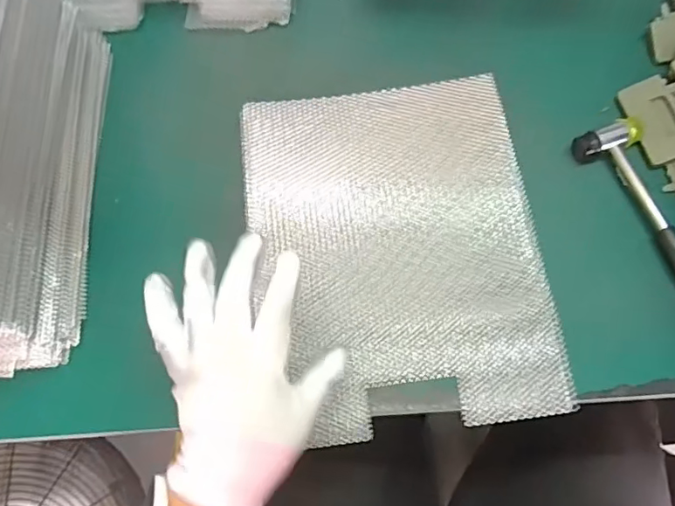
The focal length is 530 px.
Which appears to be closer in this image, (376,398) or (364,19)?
(376,398)

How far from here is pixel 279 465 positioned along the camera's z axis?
349mm

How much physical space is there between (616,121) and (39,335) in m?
0.534

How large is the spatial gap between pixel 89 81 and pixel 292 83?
200mm

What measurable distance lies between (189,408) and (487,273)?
0.261m

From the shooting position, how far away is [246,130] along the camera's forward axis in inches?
20.45

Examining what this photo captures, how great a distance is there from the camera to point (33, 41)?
1.587ft

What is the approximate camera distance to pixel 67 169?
0.505 meters

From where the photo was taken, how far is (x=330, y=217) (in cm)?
48.4

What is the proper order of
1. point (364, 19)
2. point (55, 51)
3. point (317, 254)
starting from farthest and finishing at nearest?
point (364, 19)
point (55, 51)
point (317, 254)

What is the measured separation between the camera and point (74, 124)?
1.722 feet

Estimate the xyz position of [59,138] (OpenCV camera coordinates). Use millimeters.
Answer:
(-243, -100, 500)

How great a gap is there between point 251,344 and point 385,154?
244mm

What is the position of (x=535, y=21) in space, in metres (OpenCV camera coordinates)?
(0.211, -0.244, 0.555)

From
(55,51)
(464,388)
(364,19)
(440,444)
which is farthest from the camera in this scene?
(440,444)

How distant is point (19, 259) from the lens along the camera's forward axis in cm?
43.0

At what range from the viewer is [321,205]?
0.489 metres

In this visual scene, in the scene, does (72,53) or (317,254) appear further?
(72,53)

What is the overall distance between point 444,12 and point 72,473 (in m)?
0.906

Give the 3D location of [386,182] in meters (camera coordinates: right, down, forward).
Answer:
(0.047, -0.065, 0.495)

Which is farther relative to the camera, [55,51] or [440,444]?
[440,444]

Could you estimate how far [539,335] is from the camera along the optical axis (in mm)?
423

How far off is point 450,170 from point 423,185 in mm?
30
